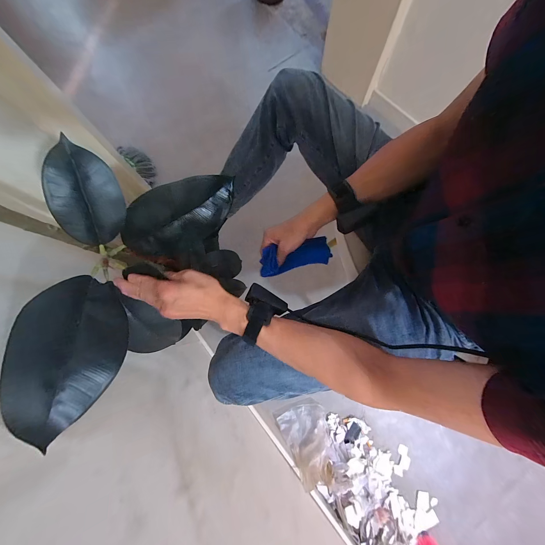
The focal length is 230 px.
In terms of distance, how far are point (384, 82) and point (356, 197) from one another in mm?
1128

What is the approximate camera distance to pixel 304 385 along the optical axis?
1.190ft

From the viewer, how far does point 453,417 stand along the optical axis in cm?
21.4

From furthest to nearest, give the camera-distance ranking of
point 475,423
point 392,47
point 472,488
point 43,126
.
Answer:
point 392,47 > point 472,488 > point 43,126 > point 475,423

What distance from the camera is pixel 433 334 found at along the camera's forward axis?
369 mm

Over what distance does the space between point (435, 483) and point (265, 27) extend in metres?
2.27

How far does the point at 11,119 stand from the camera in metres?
0.41

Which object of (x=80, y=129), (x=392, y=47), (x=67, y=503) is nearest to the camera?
(x=67, y=503)

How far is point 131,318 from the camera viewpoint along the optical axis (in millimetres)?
410

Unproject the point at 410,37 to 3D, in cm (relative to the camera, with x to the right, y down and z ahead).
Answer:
(58.9, -100.3, 97.7)

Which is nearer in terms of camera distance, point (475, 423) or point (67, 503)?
point (475, 423)

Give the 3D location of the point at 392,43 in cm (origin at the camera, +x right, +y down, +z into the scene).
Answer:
(51.6, -98.2, 98.1)

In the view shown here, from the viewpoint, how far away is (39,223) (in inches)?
13.87

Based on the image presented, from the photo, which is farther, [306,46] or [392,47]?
[306,46]

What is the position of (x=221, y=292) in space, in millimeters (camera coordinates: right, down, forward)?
(-76, 30, 343)

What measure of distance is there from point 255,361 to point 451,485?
3.341ft

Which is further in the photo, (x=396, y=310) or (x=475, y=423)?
(x=396, y=310)

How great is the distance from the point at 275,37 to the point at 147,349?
1.69 m

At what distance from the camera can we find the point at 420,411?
0.813ft

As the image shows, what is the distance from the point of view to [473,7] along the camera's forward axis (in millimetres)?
933

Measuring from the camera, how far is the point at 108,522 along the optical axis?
0.24m

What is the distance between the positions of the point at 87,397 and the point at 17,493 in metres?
0.09

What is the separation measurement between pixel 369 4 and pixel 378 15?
7.9 centimetres
